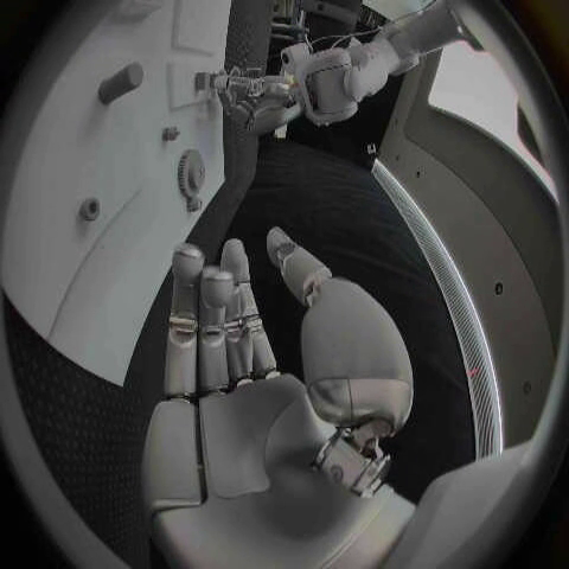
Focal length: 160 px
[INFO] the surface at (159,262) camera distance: 18.0 cm
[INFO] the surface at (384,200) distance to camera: 162.7 cm
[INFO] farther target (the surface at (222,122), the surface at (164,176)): The surface at (222,122)
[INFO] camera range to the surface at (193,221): 25.3 cm
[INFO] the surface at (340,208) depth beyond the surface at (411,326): 50.6 cm
